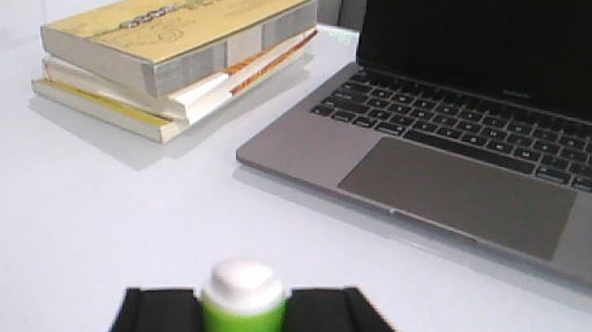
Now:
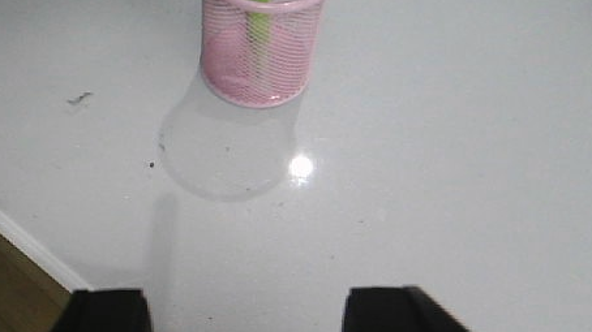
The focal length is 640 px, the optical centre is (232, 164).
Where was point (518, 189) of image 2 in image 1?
out of view
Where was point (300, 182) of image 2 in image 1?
out of view
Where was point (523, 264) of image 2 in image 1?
out of view
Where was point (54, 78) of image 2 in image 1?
out of view
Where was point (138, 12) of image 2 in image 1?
out of view
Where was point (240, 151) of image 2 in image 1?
out of view
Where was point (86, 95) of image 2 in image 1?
out of view
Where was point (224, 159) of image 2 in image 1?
out of view
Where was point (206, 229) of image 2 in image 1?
out of view
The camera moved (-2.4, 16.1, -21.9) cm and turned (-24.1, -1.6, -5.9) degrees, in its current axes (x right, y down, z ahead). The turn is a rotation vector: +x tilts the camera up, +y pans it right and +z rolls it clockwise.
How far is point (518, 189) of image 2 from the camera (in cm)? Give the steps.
Match in image 1: out of view, so can't triangulate
Estimated depth ≈ 42.5 cm
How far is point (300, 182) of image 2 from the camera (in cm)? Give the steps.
Match in image 1: out of view, so can't triangulate
Estimated depth ≈ 41.9 cm
